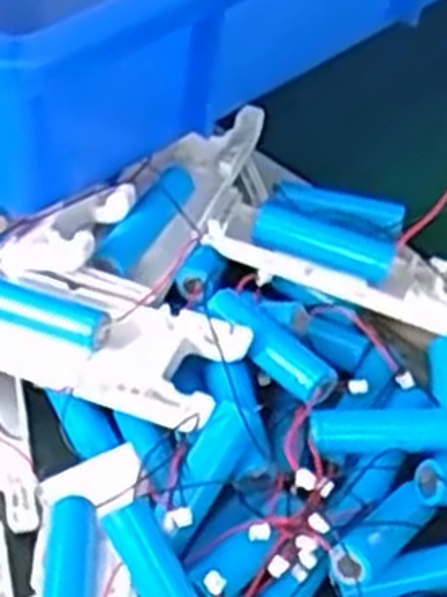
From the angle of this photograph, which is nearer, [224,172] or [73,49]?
[73,49]

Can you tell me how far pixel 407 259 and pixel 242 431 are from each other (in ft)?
0.375

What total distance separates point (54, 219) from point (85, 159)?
0.023 metres

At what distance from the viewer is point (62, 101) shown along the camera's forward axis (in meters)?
0.344

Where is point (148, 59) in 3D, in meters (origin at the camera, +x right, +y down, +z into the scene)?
(-0.024, -0.076, 0.361)

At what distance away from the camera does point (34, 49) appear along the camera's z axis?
323 mm

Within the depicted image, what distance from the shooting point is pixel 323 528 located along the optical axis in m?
0.317

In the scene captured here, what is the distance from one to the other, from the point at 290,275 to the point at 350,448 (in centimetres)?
7.3

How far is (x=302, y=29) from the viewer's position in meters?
0.435

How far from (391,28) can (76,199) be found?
0.583 feet

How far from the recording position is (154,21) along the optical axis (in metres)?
0.349

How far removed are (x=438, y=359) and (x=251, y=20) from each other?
13.2 centimetres

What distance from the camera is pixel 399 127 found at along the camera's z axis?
519 mm

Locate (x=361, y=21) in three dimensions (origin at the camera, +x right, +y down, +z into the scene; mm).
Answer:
(56, -112, 471)

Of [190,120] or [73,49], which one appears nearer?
[73,49]

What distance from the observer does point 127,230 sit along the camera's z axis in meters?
0.390

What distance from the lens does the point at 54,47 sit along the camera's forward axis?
32.2 cm

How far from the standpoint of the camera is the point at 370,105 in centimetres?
49.9

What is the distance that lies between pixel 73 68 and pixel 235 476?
131mm

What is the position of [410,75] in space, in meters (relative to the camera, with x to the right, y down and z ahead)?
(0.082, -0.097, 0.509)
